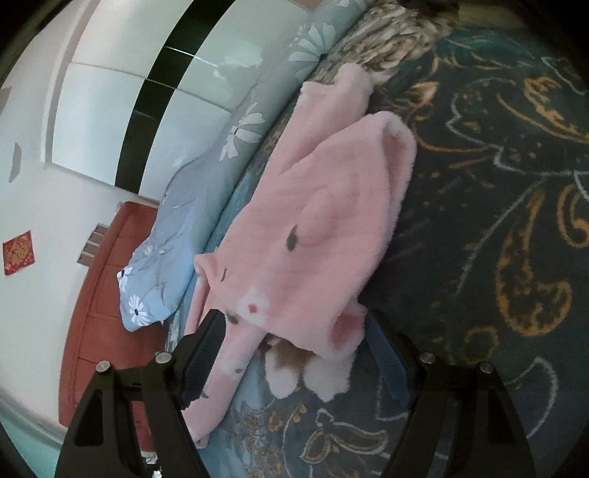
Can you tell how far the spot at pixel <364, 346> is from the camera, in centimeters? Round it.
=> 11 cm
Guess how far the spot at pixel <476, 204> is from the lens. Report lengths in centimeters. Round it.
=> 8 cm
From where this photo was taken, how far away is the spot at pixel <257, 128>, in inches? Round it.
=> 17 in
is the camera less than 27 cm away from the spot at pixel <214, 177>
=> no
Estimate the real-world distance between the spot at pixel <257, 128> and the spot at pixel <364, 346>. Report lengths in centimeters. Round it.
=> 47 cm
